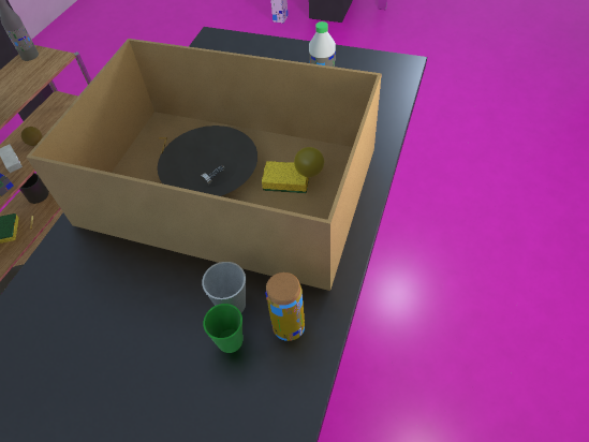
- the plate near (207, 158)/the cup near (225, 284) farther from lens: the plate
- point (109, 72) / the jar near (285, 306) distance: 27.2 inches
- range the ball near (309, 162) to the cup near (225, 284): 12.4 inches
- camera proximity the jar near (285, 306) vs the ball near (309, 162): the jar
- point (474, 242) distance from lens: 85.2 inches
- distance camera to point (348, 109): 44.5 inches
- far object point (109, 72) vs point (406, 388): point (406, 388)
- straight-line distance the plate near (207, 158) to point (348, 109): 14.0 inches
